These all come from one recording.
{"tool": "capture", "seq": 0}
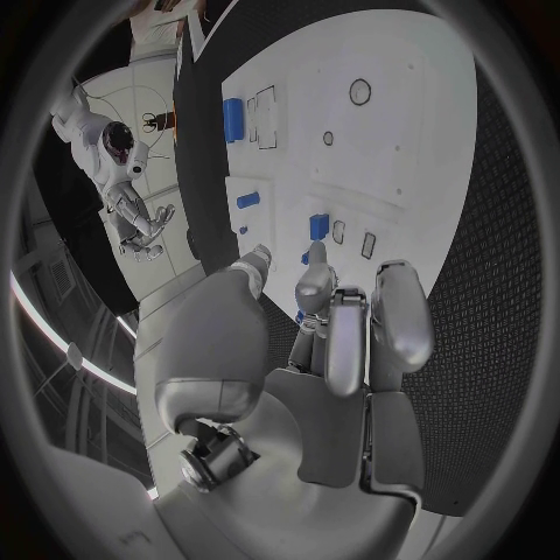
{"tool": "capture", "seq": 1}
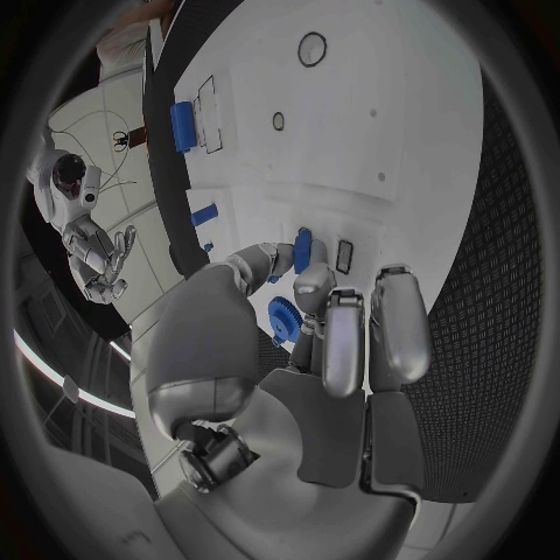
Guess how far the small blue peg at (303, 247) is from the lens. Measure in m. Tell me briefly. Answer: It's roughly 0.120 m from the lens.
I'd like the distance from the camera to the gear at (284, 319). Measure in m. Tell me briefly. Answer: About 0.199 m.
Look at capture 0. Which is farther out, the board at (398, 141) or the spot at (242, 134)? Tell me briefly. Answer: Farther: the spot at (242, 134)
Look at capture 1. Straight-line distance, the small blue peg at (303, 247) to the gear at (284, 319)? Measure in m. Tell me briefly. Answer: About 0.099 m.
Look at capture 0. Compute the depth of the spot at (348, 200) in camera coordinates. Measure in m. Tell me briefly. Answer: It's roughly 0.152 m from the lens.
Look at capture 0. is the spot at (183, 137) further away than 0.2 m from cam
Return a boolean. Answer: True
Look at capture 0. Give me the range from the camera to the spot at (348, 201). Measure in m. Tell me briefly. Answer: About 0.152 m from the camera.
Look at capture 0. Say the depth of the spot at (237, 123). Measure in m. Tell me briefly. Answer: Somewhere near 0.211 m.
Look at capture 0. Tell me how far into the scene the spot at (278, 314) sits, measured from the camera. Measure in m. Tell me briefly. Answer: That's 0.376 m.
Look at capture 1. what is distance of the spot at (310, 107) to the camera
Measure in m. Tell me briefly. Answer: Its depth is about 0.081 m.
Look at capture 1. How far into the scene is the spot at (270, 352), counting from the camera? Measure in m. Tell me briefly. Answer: That's 0.342 m.
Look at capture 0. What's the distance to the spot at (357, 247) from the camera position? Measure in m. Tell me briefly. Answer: About 0.161 m.
